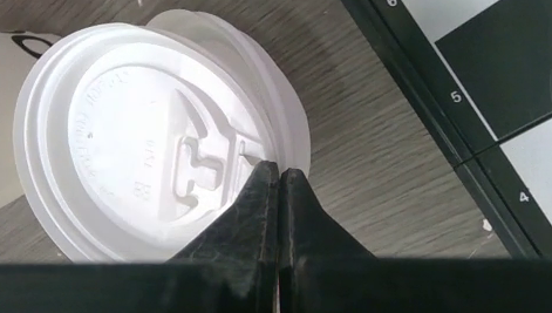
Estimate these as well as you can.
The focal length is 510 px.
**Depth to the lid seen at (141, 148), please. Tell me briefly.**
168 mm or so.

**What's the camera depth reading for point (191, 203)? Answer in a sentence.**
It's roughly 168 mm from the lens.

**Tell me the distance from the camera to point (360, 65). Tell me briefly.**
Depth: 182 mm.

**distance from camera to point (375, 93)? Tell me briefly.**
About 183 mm.

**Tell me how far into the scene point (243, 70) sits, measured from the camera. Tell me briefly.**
158 mm from the camera.

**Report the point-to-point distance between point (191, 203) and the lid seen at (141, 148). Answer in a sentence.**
I get 24 mm.

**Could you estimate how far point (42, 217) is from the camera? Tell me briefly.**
Around 179 mm.

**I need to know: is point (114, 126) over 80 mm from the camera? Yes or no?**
yes

